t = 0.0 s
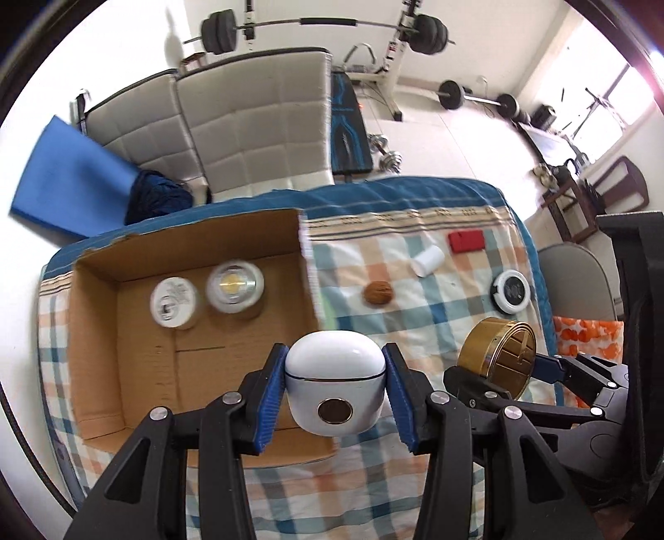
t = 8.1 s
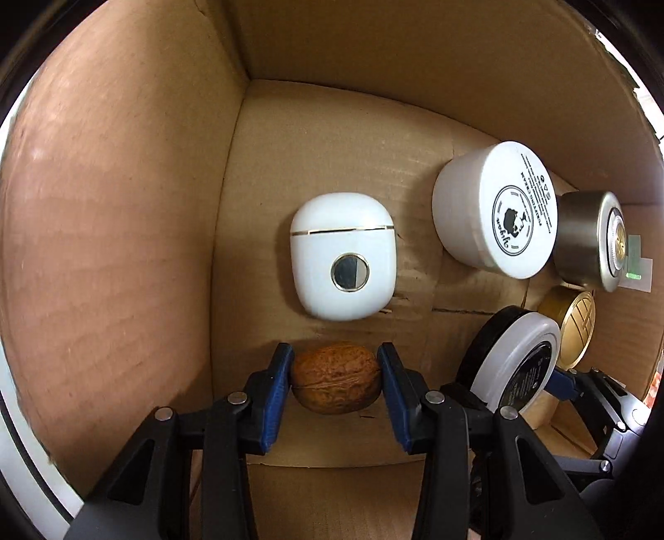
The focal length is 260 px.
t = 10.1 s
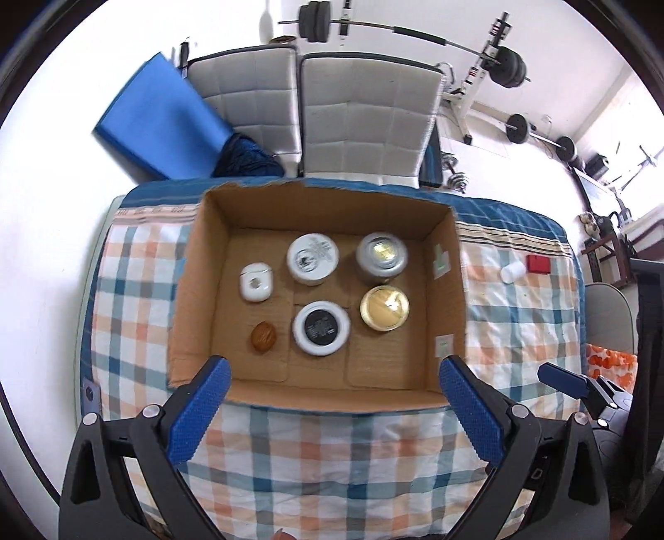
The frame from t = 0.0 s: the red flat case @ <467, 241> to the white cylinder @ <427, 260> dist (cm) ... 9
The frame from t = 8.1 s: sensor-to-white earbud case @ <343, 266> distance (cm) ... 10
